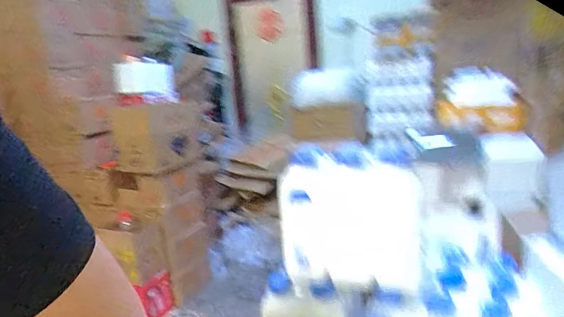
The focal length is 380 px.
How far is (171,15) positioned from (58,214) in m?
2.701

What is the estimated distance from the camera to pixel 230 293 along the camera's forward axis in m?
2.076

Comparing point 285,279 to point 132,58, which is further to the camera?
point 132,58

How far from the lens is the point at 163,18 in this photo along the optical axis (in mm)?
2687

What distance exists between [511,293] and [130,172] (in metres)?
1.609

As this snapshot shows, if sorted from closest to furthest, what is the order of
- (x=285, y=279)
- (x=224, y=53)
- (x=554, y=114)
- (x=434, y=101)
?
(x=285, y=279) < (x=554, y=114) < (x=434, y=101) < (x=224, y=53)

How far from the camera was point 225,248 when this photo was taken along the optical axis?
2.196m

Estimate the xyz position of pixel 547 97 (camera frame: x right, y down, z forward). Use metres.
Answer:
(1.000, -0.229, 1.441)

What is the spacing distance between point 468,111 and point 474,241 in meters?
0.767

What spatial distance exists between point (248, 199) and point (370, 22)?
130.2 centimetres

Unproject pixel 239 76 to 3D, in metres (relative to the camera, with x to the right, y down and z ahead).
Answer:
(-0.319, -0.618, 2.905)

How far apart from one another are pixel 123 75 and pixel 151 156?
25.49 inches

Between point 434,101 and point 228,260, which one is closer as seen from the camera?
point 434,101

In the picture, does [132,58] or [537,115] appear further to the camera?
[132,58]

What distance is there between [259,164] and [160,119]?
0.874m

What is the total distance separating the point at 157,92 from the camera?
2.124m

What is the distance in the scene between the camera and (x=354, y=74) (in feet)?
8.643

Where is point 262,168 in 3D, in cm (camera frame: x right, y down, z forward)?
(-12.5, 6.4, 250.9)

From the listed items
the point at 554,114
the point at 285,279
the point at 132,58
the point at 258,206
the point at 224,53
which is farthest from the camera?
the point at 224,53

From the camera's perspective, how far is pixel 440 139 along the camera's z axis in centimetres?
146.6

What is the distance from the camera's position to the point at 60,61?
2.037m

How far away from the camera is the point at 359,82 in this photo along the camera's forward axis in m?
2.593

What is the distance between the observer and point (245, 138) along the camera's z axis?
9.341 ft
